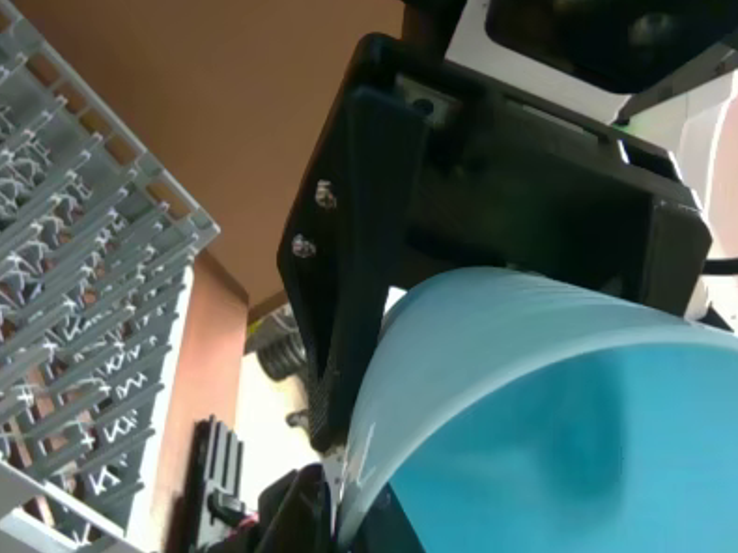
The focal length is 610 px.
point <180, 368> camera distance = 71 cm
farther one between point <238, 378> and point <581, 430> = point <238, 378>
camera depth of point <81, 152> = 67 cm
farther of point <632, 15> and point <60, 510> = point <60, 510>
camera-to-point <658, 53> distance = 14 cm
Euclidean distance point <658, 53> to point <238, 378> = 75 cm
spatial distance point <180, 368> to point <81, 152> = 27 cm
line length point <60, 510> to point <581, 430> = 39 cm
